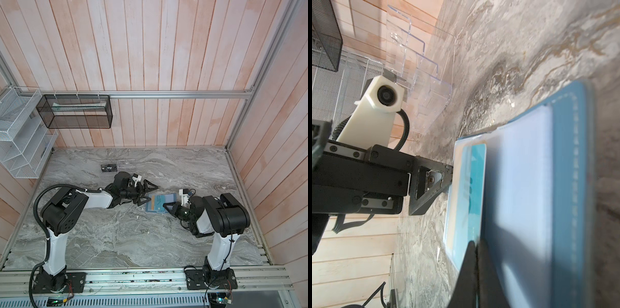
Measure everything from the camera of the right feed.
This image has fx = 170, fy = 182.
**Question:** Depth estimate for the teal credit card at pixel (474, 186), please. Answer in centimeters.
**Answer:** around 11 centimeters

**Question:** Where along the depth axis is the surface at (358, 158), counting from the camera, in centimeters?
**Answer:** around 19 centimeters

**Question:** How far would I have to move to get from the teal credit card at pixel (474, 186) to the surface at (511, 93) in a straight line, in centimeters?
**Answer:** around 7 centimeters

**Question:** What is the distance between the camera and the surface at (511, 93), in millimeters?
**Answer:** around 121 millimeters

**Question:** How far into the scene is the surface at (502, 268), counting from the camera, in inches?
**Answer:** around 3 inches

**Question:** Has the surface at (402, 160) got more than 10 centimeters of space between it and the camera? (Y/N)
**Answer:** Y

